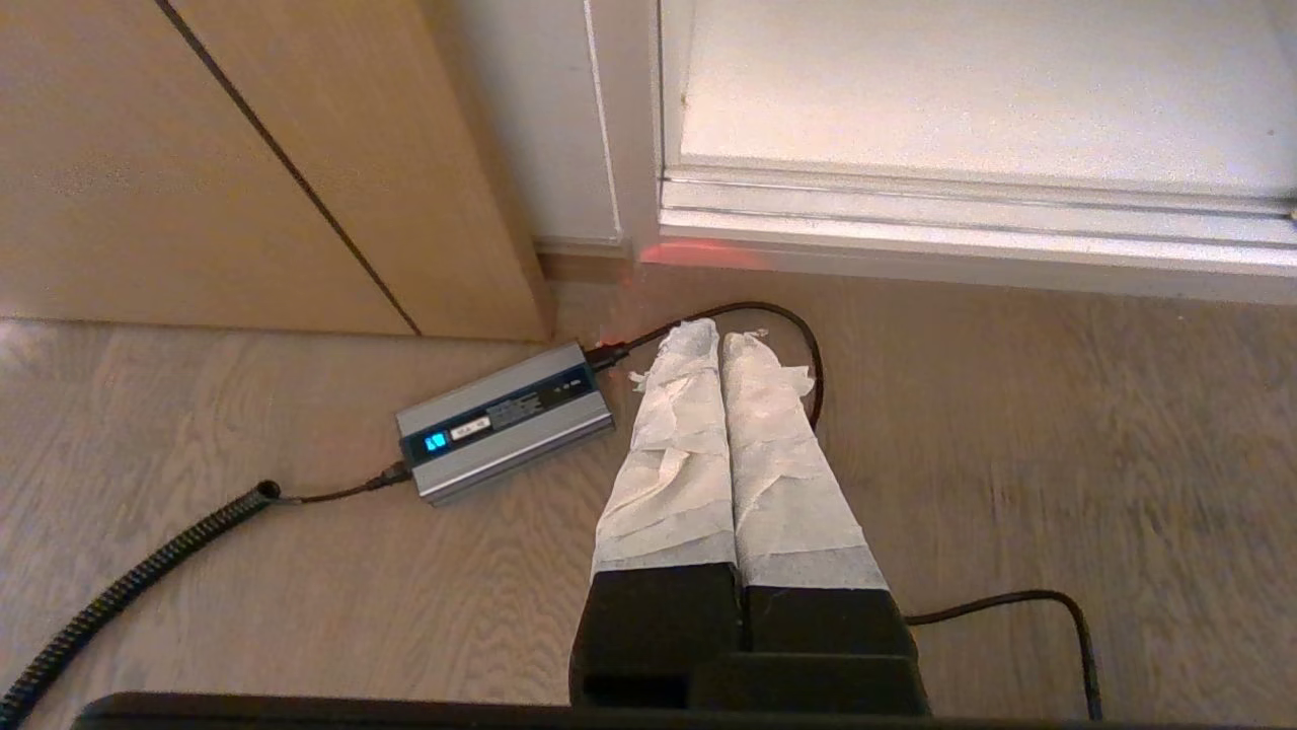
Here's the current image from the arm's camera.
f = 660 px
what length is the grey charger box
[inches] A rough figure will do. approx. 9 inches
